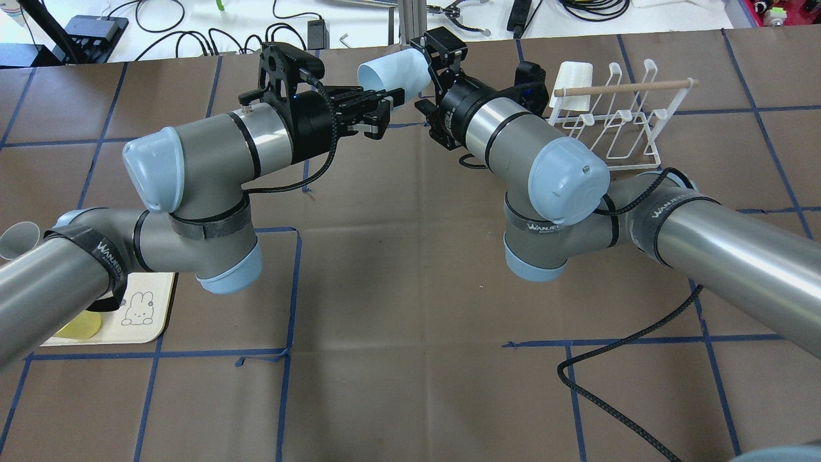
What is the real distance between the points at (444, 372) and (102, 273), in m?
0.524
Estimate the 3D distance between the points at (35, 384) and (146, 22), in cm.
100.7
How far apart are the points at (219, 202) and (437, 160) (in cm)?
56.0
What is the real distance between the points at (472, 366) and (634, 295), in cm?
31.9
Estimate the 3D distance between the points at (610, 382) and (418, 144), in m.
0.579
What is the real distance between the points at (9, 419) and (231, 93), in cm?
75.5
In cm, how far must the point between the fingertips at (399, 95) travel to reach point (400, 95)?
1.8
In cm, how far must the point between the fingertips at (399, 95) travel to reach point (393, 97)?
2.7
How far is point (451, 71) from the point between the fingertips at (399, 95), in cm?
9.3
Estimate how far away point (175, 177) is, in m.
0.420
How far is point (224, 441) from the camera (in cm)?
74.1
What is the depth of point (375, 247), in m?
0.869
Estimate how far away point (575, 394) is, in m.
0.737
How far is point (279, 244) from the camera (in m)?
0.885
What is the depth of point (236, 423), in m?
0.751
